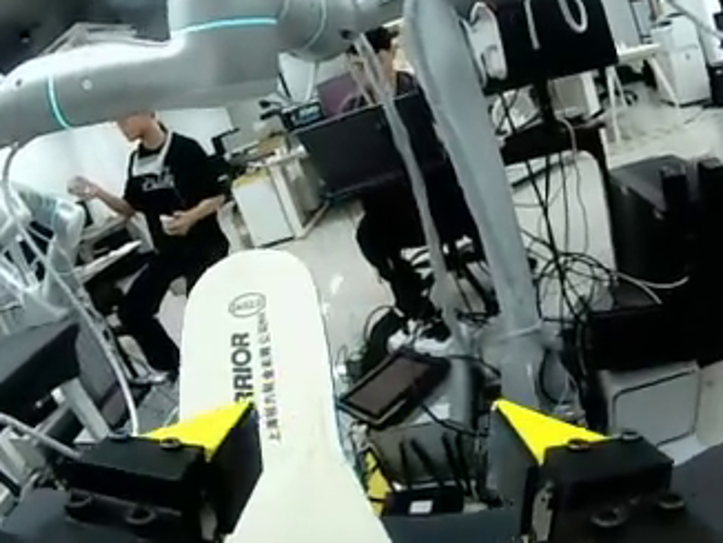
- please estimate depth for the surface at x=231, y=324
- about 202 mm
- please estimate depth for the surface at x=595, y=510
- about 69 mm
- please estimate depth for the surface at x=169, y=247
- about 2069 mm
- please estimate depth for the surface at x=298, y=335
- about 192 mm
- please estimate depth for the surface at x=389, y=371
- about 1185 mm
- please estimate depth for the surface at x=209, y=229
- about 2088 mm
